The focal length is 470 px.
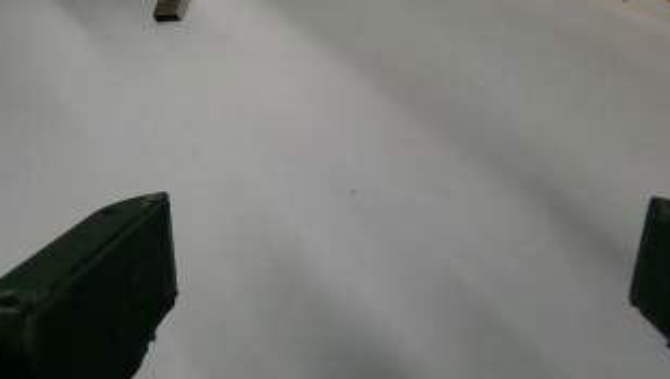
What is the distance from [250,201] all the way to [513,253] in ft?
0.28

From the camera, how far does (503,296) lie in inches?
5.22

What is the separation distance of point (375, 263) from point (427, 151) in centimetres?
4.4

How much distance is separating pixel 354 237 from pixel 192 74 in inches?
4.05

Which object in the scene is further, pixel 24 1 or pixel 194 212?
pixel 24 1

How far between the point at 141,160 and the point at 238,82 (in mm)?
48

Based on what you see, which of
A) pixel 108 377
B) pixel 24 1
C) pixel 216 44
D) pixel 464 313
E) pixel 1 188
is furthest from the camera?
pixel 24 1

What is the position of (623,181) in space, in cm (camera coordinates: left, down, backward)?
(-9.2, -0.2, -14.5)

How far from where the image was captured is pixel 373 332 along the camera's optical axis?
0.436 ft

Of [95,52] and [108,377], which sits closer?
[108,377]

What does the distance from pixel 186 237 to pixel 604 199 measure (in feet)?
0.44

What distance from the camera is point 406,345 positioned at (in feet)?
0.43

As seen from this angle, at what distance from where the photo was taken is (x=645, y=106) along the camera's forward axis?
0.16 m

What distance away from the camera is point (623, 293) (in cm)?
12.8

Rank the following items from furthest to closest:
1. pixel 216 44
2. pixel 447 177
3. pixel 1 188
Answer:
pixel 216 44 > pixel 1 188 > pixel 447 177

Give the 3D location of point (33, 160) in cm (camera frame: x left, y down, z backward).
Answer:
(11.6, -1.1, -18.4)

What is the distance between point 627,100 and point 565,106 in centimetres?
2.2

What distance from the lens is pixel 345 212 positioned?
0.15 meters

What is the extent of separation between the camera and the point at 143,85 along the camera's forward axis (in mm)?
197

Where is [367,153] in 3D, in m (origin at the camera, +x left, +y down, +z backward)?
(-0.011, -0.013, -0.164)

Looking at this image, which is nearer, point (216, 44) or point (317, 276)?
point (317, 276)

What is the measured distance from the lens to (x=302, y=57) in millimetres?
193

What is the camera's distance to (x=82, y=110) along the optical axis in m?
0.19
